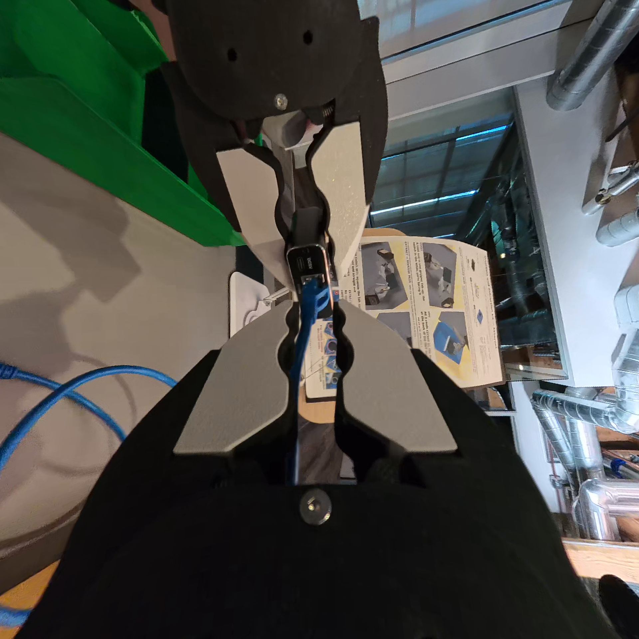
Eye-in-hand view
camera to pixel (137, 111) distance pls 34.2 cm
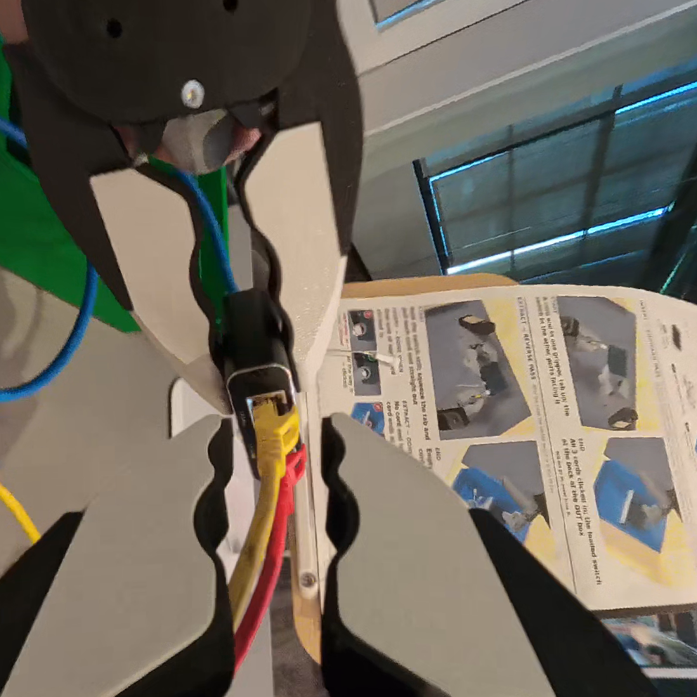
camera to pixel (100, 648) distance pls 5.9 cm
